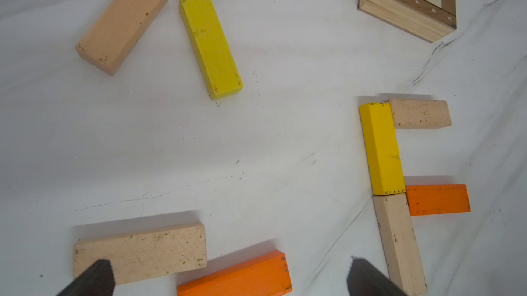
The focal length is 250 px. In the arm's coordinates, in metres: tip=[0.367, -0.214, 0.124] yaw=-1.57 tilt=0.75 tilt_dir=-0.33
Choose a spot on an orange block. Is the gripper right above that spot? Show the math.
Orange block: pixel (233, 292)
Spot straight below the gripper: (194, 236)
Gap right in the image ~ 0.031 m
Gap up in the image ~ -0.039 m
Image right, in the arm's axes = (cos(yaw), sin(yaw)) = (cos(-1.57), sin(-1.57)) = (0.001, -1.000)
Image up, in the arm's axes = (-sin(yaw), cos(yaw)) = (1.000, 0.001)
Move = gap right * image right + gap up * image up = 0.031 * (0.001, -1.000) + (-0.039) * (1.000, 0.001) = (-0.039, -0.031) m
Goal = tip + move = (0.367, -0.214) + (-0.039, -0.031) = (0.328, -0.245) m
Length of the move = sqrt((-0.039)**2 + (-0.031)**2) = 0.050 m
Lined up (within 0.02 m)? 0.050 >= 0.02, so no
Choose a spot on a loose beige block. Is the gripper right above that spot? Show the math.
Loose beige block: pixel (140, 254)
Spot straight below the gripper: (194, 236)
Gap right in the image ~ -0.037 m
Gap up in the image ~ -0.010 m
Image right, in the arm's axes = (cos(yaw), sin(yaw)) = (cos(-1.57), sin(-1.57)) = (0.001, -1.000)
Image up, in the arm's axes = (-sin(yaw), cos(yaw)) = (1.000, 0.001)
Move = gap right * image right + gap up * image up = -0.037 * (0.001, -1.000) + (-0.010) * (1.000, 0.001) = (-0.010, 0.037) m
Goal = tip + move = (0.367, -0.214) + (-0.010, 0.037) = (0.357, -0.177) m
Length of the move = sqrt((-0.010)**2 + 0.037**2) = 0.038 m
Lined up (within 0.02 m)? 0.038 >= 0.02, so no
